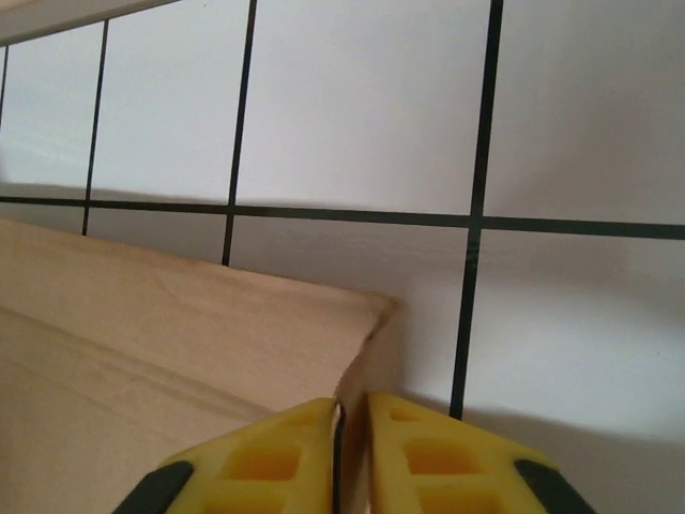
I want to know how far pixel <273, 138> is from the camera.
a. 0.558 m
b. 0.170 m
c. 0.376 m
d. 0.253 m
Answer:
b
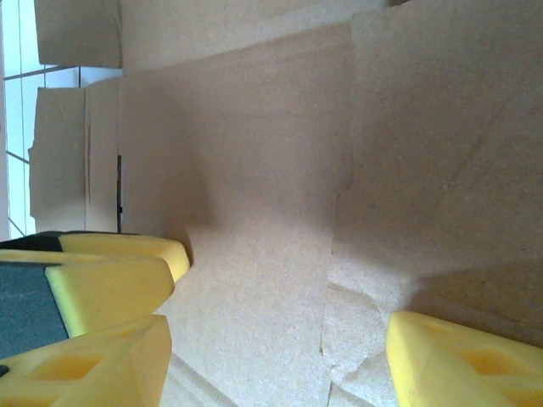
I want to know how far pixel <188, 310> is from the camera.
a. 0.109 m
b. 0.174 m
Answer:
b
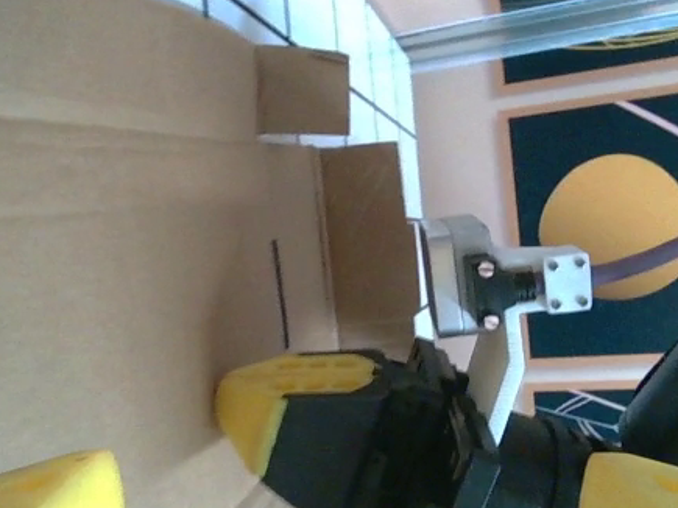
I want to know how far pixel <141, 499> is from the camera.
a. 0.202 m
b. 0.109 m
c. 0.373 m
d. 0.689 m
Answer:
a
